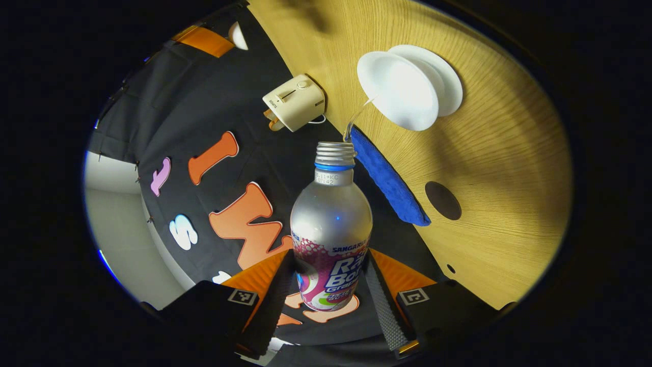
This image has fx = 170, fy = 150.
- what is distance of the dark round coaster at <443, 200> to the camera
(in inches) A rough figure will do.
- roughly 9 inches
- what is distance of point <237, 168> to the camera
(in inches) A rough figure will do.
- roughly 21 inches
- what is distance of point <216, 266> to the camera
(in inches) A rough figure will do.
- roughly 23 inches
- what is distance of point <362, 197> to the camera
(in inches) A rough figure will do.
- roughly 4 inches
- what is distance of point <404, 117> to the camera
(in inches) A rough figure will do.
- roughly 5 inches
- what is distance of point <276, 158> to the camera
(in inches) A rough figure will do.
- roughly 22 inches
